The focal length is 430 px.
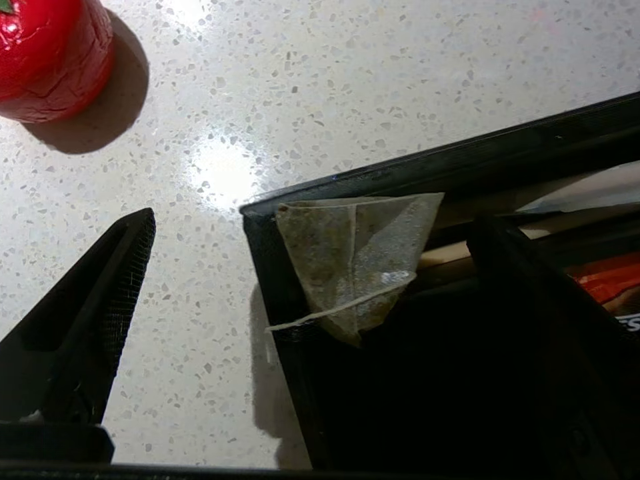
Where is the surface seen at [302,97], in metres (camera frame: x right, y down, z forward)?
(-0.009, -0.071, 0.214)

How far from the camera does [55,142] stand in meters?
0.213

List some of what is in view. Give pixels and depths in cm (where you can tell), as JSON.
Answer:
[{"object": "black tray", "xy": [451, 150]}, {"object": "bare white counter", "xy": [18, 220], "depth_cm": 21.1}, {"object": "tea bag", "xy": [354, 263], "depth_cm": 11.5}]

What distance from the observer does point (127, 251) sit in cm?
9.8

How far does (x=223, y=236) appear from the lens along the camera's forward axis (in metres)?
0.210

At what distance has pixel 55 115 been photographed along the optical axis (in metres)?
0.188

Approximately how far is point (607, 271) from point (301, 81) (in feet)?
0.498

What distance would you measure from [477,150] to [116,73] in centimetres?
18.4

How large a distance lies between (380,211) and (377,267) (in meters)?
0.015

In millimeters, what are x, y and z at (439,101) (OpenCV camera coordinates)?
(57, -67, 214)

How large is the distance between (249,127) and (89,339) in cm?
15.6

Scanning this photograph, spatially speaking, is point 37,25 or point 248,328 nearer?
point 37,25

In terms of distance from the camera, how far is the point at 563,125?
13.1cm

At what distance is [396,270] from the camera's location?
0.377ft

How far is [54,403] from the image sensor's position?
0.212 feet

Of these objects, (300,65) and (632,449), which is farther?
(300,65)

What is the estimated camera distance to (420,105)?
214mm

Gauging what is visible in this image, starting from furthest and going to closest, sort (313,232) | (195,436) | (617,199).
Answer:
(195,436), (617,199), (313,232)
